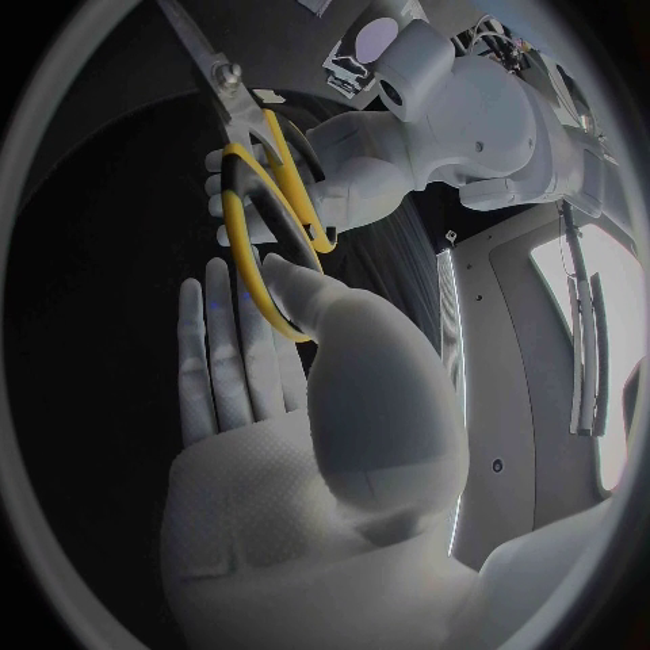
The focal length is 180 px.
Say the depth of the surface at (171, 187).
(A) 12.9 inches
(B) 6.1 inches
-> A
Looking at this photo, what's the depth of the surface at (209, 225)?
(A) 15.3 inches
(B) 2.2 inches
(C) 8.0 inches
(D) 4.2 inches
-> A
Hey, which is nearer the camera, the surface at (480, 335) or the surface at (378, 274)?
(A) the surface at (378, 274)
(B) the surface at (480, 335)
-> A
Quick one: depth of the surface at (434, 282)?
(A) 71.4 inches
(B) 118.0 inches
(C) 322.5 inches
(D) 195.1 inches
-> A
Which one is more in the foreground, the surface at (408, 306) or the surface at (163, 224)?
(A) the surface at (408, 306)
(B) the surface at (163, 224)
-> B
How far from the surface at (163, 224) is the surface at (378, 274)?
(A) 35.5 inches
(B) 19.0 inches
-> A
